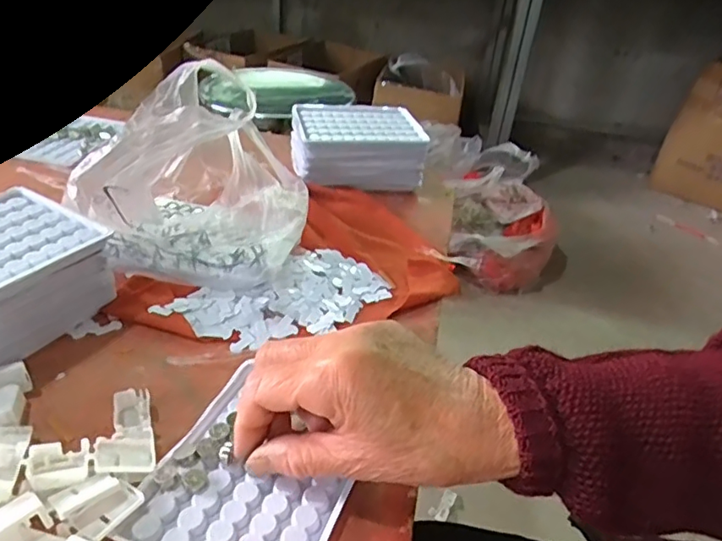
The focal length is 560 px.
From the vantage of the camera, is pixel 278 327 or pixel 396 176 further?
pixel 396 176

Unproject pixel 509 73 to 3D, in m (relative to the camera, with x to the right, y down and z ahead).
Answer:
(0.470, -0.623, 1.786)

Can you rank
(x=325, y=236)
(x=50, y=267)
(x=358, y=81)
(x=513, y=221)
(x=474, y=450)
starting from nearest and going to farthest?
(x=474, y=450) < (x=50, y=267) < (x=325, y=236) < (x=513, y=221) < (x=358, y=81)

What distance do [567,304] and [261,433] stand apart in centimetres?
125.1

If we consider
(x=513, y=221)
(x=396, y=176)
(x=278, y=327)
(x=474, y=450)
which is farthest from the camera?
(x=513, y=221)

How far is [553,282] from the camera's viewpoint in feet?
4.708

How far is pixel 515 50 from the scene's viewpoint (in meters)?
1.747

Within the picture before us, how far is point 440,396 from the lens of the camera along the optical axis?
26.1 centimetres

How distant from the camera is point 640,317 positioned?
1359 millimetres

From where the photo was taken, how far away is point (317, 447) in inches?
10.53

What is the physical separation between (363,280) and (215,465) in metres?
0.201

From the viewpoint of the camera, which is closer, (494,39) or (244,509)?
(244,509)

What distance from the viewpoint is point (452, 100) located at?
5.722 feet

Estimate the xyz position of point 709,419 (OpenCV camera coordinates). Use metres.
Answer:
(0.165, 0.070, 0.266)

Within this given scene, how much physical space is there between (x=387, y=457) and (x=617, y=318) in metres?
1.264

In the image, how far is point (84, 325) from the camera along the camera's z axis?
0.376 m

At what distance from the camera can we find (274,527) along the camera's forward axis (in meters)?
0.265

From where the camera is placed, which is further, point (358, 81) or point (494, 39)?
point (494, 39)

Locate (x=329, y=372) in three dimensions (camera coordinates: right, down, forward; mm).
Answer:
(-14, 46, 253)

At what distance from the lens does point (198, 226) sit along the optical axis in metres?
0.439

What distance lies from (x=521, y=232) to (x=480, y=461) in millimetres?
1214

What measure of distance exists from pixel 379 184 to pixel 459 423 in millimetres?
383
